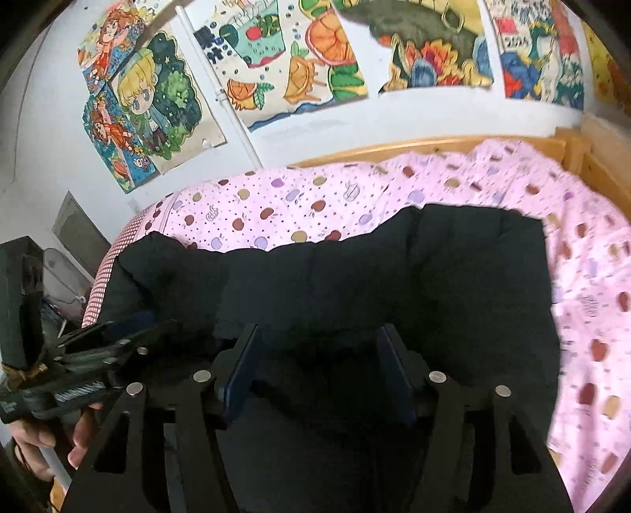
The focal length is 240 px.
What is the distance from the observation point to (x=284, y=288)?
0.18 meters

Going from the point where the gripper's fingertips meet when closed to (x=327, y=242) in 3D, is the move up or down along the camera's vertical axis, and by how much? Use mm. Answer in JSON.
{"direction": "up", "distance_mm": 58}

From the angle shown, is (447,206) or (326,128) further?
(326,128)

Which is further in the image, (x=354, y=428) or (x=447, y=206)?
(x=447, y=206)

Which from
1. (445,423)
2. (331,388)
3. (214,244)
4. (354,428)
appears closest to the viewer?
(445,423)

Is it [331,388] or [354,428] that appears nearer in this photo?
[354,428]

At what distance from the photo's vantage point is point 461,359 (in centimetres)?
12.3

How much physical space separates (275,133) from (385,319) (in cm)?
44.6

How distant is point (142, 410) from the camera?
1.94 inches

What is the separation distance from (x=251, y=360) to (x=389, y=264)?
5.05 inches

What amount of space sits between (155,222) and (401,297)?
38.1 centimetres

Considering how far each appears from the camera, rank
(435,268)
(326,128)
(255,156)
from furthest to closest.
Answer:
(255,156)
(326,128)
(435,268)

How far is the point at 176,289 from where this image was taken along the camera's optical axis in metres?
0.22

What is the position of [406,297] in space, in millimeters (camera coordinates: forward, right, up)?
(163, 63, -21)

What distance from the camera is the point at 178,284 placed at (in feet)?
0.74

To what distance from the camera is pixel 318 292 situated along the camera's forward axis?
17.9 centimetres

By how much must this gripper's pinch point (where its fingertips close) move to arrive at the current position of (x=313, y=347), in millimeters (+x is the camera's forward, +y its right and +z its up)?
(34, -4, -19)

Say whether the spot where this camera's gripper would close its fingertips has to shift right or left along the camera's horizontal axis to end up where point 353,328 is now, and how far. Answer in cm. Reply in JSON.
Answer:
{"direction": "right", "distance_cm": 2.3}

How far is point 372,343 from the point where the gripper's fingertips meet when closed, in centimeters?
4.4

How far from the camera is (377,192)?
27.2cm

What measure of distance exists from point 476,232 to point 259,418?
209 mm

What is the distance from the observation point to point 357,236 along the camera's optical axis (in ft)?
0.69

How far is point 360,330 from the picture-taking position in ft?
0.52

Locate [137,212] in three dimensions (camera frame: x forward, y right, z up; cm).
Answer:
(69.9, -66.2, 20.2)

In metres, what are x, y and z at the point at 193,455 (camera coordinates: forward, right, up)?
(0.039, -0.030, -0.045)

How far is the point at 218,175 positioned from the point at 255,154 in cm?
12.6

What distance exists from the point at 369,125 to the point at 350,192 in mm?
225
